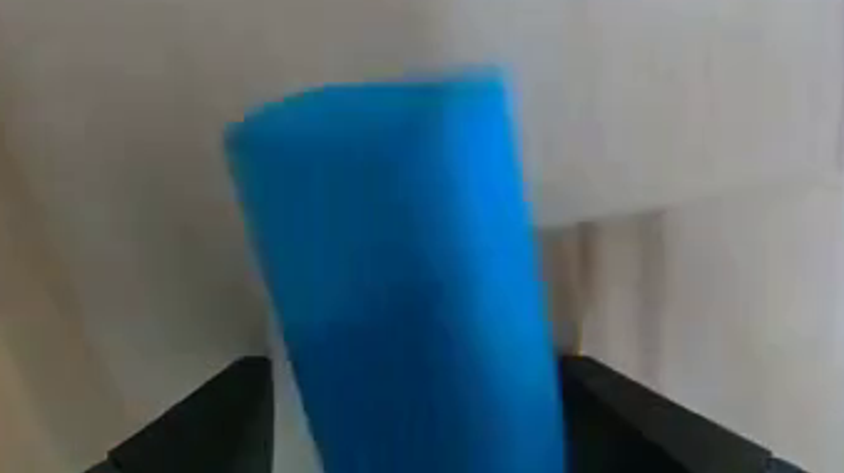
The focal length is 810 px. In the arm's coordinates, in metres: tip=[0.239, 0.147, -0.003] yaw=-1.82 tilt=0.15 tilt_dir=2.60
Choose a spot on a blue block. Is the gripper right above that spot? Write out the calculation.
Blue block: at (409, 352)
Where the gripper would land: (413, 395)
Gap right in the image ≈ -0.002 m
Gap up in the image ≈ 0.018 m
Image right, in the arm's axes = (cos(yaw), sin(yaw)) = (cos(-1.82), sin(-1.82)) = (-0.247, -0.969)
Image up, in the arm's axes = (-sin(yaw), cos(yaw)) = (0.969, -0.247)
Move = gap right × image right + gap up × image up = -0.002 × (-0.247, -0.969) + 0.018 × (0.969, -0.247) = (0.018, -0.003) m
Target = tip + move = (0.239, 0.147) + (0.018, -0.003) = (0.257, 0.144) m
Distance to move = √(0.018² + (-0.003)²) = 0.018 m
Lined up (within 0.02 m)? 0.018 < 0.02, so yes
